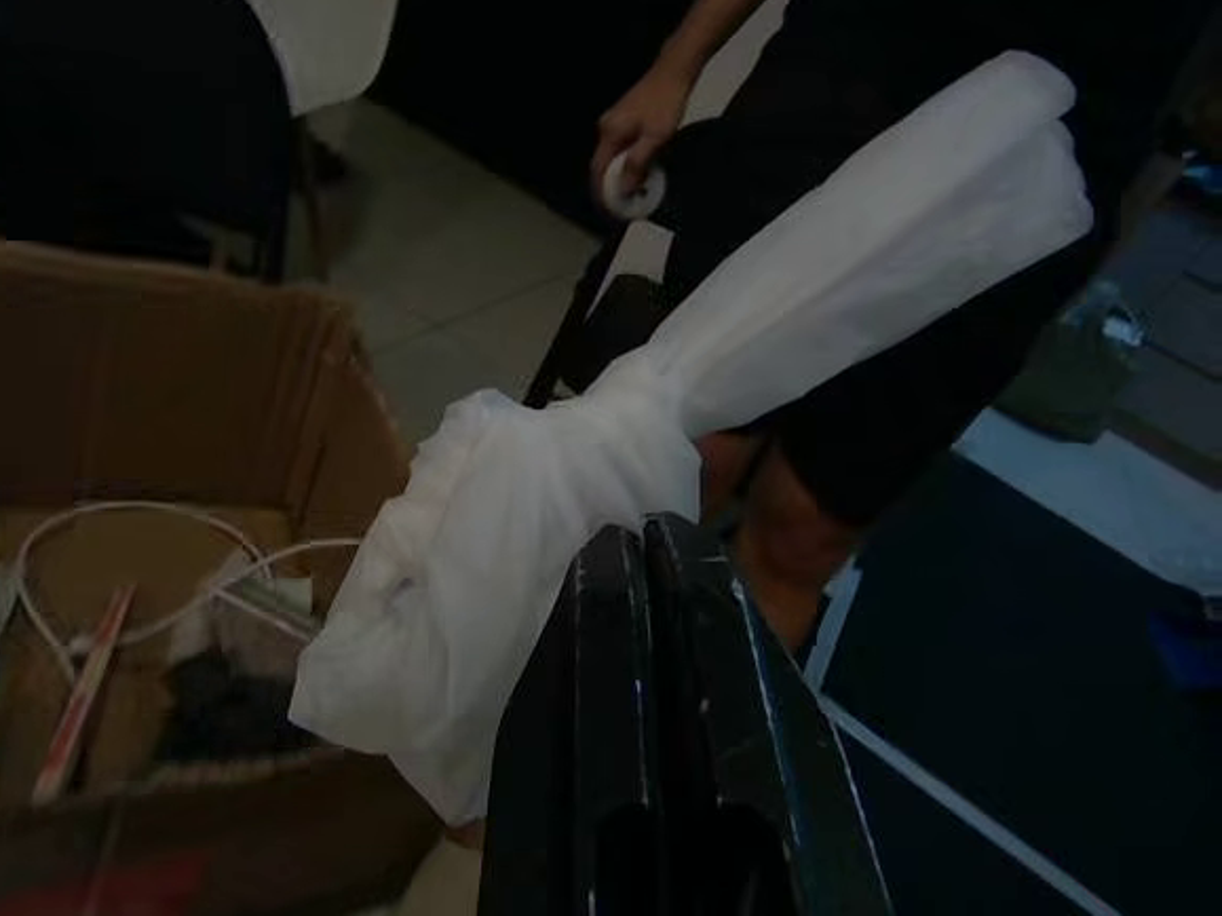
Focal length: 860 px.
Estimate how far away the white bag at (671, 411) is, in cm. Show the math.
Real span ~ 14.2 cm
Endpoints: (333, 739), (1037, 59)
Span in the image = sqrt((1037 - 333)**2 + (739 - 59)**2) = 979 px
Distance = focal length * real span / span in the image = 860 * 14.2 / 979 = 12.5 cm
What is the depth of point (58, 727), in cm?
37.9
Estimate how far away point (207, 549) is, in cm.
48.4
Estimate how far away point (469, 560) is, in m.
0.11
